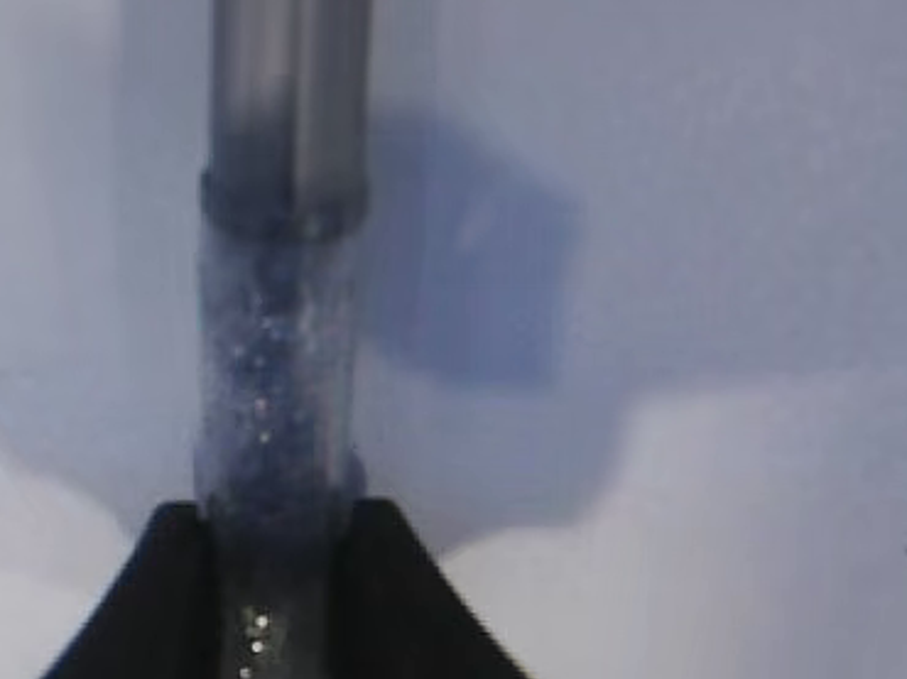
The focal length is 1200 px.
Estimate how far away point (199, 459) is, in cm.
12.1
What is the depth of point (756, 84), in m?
0.101
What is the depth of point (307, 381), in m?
0.105
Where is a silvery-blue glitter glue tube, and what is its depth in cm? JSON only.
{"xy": [280, 359], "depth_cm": 10.4}
